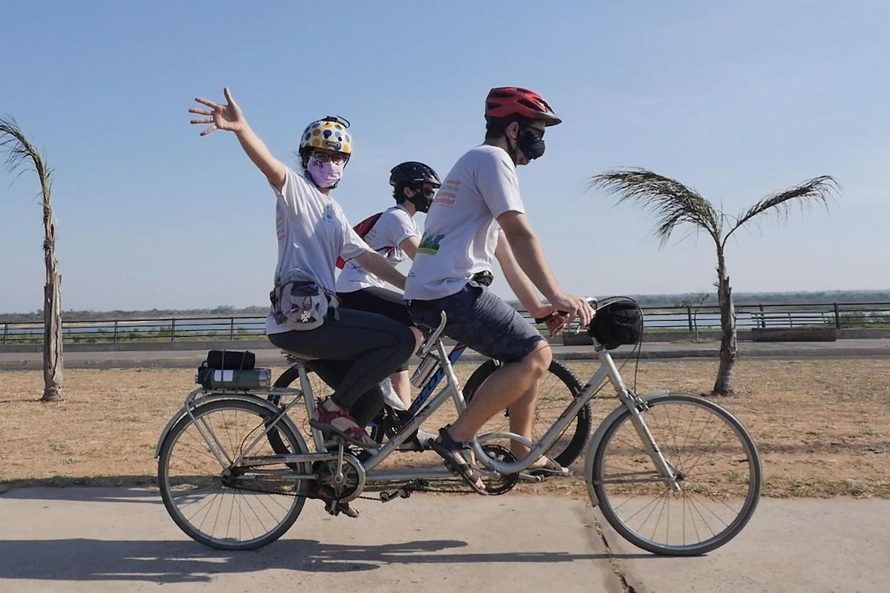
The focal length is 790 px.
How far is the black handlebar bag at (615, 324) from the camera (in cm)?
356.2
